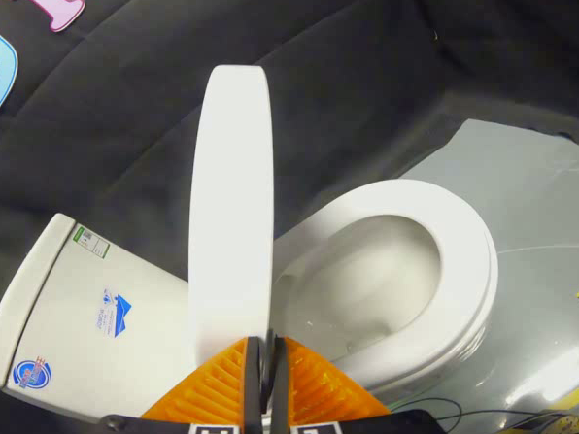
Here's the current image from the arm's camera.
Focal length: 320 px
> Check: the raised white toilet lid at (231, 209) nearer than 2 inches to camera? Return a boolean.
false
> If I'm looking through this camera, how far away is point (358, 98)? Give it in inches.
about 33.9 inches
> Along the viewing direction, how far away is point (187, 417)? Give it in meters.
about 0.077 meters
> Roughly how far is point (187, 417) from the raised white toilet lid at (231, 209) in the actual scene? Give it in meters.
about 0.095 meters
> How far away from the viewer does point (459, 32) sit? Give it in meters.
about 0.699 meters
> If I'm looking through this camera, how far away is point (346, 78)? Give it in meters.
about 0.813 meters
